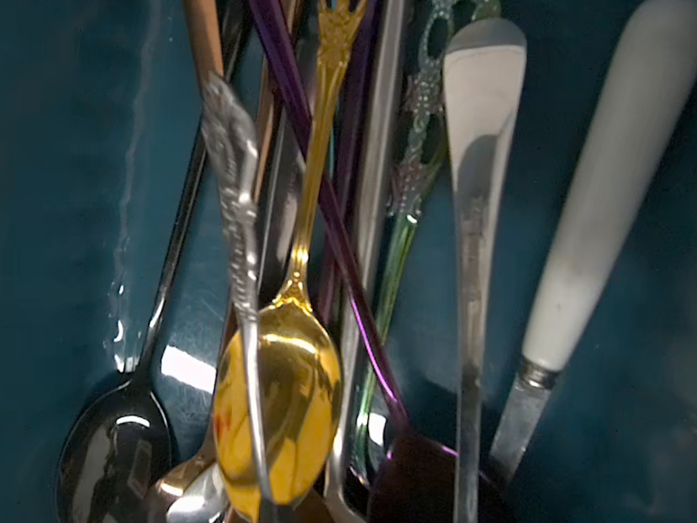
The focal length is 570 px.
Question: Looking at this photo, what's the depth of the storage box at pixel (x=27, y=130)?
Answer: About 0.126 m

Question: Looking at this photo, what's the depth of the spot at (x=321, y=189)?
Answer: About 0.152 m

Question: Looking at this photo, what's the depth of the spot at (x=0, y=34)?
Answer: About 0.110 m

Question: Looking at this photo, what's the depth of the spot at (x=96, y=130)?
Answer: About 0.150 m

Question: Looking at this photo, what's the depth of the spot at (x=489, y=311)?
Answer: About 0.167 m

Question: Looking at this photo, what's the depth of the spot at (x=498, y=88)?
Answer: About 0.133 m

